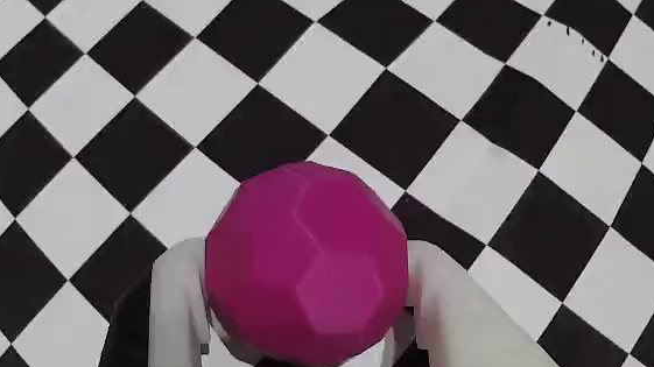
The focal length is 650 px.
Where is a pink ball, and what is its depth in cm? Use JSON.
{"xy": [308, 249], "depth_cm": 9.9}
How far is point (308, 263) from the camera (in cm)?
9.8
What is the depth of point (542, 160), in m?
0.131
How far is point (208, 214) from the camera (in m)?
0.126
